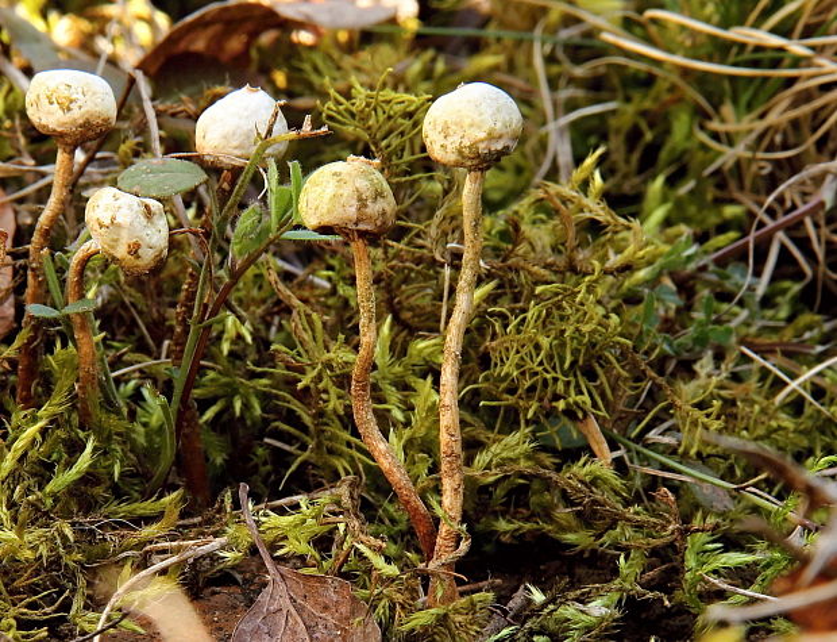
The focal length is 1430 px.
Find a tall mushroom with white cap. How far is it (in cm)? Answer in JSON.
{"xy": [467, 147], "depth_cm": 13.7}
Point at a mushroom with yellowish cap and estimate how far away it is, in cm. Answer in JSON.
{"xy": [359, 222], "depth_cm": 13.5}
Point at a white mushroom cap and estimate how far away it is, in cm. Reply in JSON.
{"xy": [471, 126], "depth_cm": 13.6}
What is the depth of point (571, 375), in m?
0.173
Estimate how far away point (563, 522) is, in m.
0.165
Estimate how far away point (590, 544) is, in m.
0.163
